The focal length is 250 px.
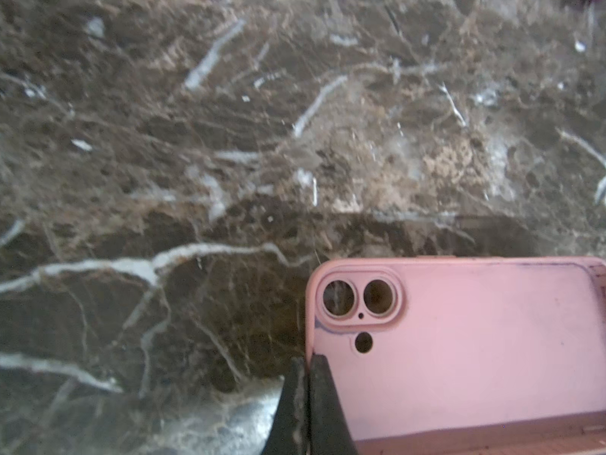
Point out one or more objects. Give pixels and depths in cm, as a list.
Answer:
- single pink phone case (477, 345): 11.1 cm

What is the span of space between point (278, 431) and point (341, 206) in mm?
90

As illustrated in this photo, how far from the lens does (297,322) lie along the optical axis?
0.12m

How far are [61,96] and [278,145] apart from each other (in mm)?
94

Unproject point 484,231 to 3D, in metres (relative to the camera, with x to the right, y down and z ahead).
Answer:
(0.101, 0.002, 0.140)

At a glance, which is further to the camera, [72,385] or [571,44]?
[571,44]

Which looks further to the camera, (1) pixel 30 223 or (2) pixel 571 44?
(2) pixel 571 44

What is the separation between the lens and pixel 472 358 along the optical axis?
0.360 feet

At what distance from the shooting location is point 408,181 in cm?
13.5

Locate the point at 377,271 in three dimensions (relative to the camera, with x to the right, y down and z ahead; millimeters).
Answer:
(32, 18, 108)

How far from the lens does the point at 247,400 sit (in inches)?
4.53

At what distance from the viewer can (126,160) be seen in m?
0.11

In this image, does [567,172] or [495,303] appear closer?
[495,303]

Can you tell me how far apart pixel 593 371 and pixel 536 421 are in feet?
0.12

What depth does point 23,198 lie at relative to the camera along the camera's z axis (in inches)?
4.18

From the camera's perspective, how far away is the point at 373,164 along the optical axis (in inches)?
5.20

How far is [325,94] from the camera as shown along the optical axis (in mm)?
130

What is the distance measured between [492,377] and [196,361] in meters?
0.13
